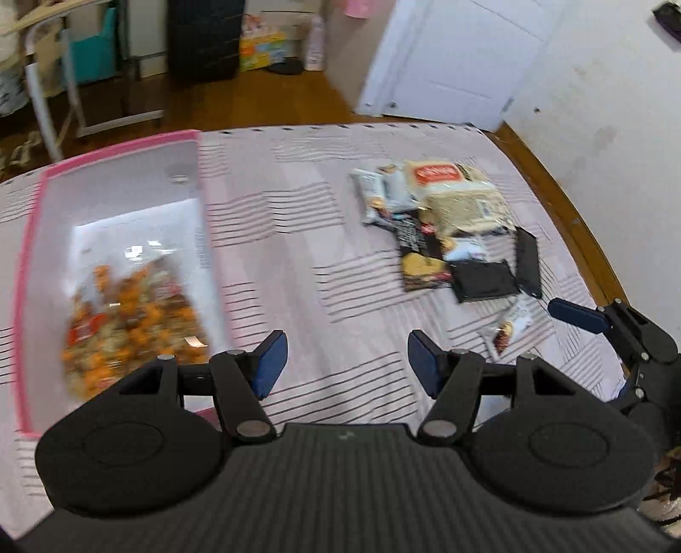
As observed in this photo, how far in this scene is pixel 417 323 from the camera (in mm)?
365

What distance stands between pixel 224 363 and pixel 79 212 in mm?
384

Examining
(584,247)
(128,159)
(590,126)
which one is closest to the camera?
(128,159)

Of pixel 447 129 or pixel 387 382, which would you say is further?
pixel 447 129

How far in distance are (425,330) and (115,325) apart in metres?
0.338

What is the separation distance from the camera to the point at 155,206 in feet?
1.194

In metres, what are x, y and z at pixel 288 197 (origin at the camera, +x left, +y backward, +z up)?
(0.075, -0.424, 0.091)

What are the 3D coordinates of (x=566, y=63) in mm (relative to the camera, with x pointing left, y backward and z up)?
(-1211, -1137, 1091)

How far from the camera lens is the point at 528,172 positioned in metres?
1.616

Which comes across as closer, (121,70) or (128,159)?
(128,159)

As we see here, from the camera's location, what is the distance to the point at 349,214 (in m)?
0.432

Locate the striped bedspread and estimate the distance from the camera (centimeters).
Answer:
(307,221), 40.9 centimeters

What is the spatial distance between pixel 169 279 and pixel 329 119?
1242 mm

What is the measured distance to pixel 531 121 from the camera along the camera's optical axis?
1.508 meters

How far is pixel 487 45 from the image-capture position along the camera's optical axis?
1.169m

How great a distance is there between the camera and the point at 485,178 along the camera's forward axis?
0.496 m

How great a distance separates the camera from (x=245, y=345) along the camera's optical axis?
0.307 meters

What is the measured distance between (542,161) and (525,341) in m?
1.622

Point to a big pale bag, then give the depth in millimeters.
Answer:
[461,199], 454 millimeters
